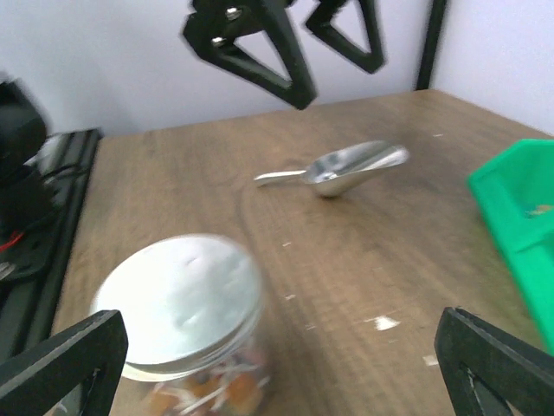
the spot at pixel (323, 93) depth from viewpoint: 75 cm
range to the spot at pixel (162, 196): 44 cm
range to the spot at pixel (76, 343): 7 cm
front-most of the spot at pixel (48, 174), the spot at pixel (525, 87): The spot at pixel (48, 174)
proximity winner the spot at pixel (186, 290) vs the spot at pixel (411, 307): The spot at pixel (186, 290)
